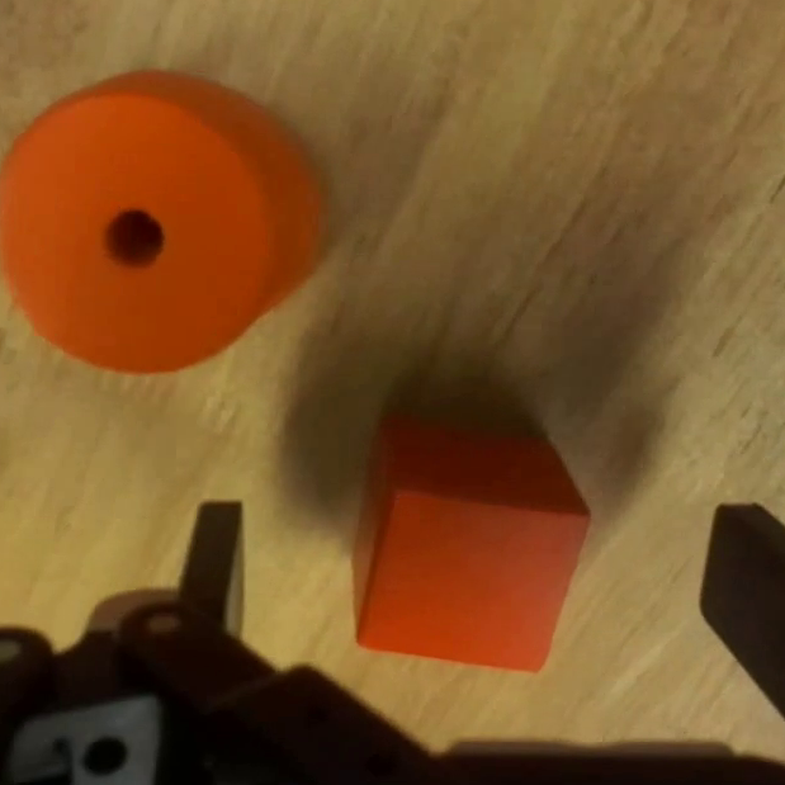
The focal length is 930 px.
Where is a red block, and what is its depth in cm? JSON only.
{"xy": [469, 581], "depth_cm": 14.8}
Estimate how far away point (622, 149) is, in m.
0.15
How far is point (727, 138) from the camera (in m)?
0.15
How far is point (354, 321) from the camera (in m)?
0.16
